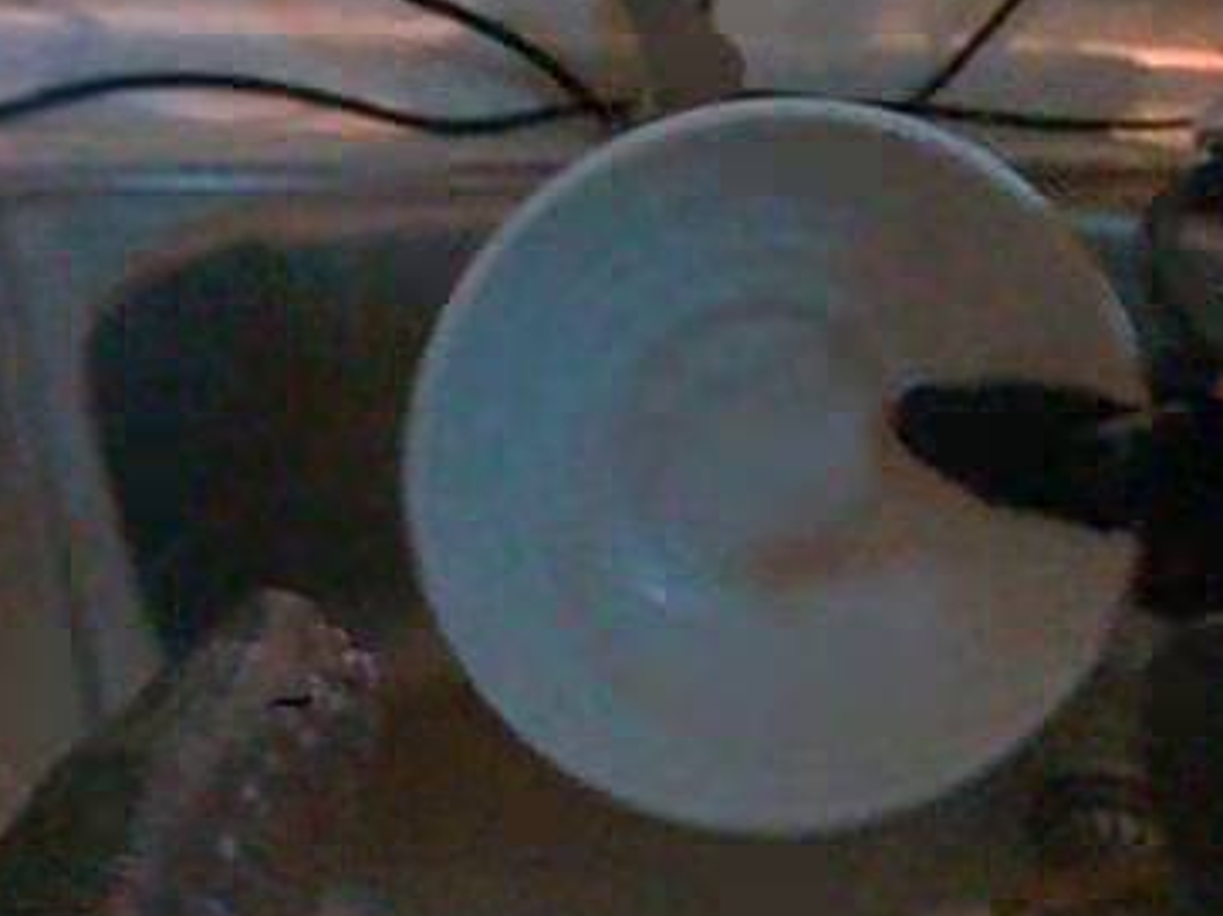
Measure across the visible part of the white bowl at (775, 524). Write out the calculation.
Physical span ~ 15.5 cm
Endpoints: (775, 103), (775, 829)
Span in the image = 829 - 103 = 726 px
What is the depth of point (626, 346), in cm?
31.3
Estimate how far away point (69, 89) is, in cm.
45.8
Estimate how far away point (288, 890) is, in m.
0.08
